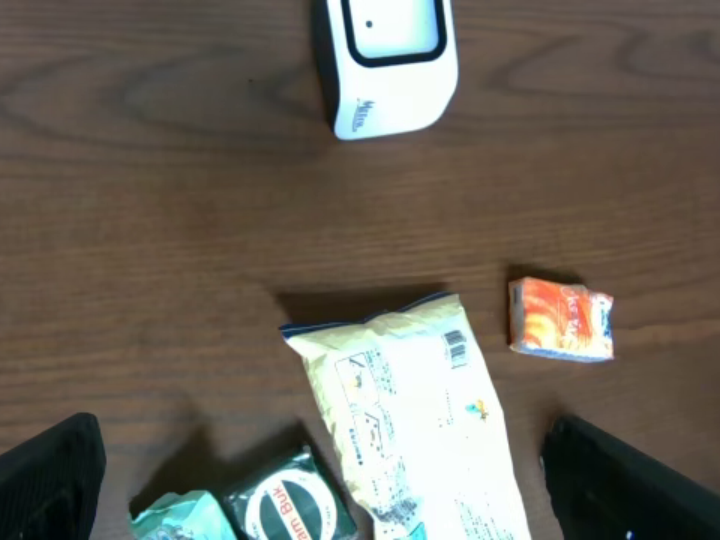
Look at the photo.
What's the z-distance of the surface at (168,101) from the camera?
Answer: Somewhere near 35.0cm.
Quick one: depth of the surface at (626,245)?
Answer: Somewhere near 42.5cm.
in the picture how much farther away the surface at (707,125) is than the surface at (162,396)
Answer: The gap is 16.5cm.
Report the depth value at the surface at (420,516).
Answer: About 29.5cm.
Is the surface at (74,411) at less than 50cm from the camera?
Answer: yes
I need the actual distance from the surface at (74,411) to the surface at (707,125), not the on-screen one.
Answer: Straight line: 57.9cm.
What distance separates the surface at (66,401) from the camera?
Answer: 29.5cm or so.
